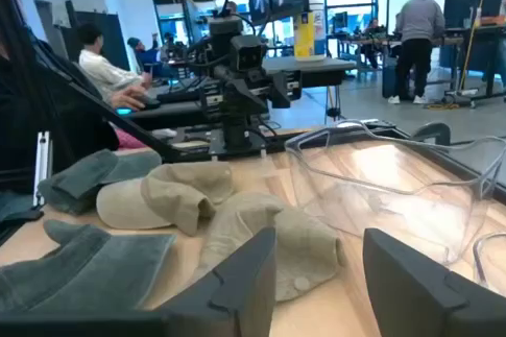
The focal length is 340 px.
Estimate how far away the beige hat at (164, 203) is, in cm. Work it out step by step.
True size: about 9.0 cm
Endpoints: (164, 165), (164, 225)
Size in the image = 225 - 165 = 60 px
Depth = focal length * true size / size in the image = 340 * 9.0 / 60 = 51.0 cm
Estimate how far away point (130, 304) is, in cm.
33.3
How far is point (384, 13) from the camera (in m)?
4.593
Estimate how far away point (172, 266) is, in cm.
40.4
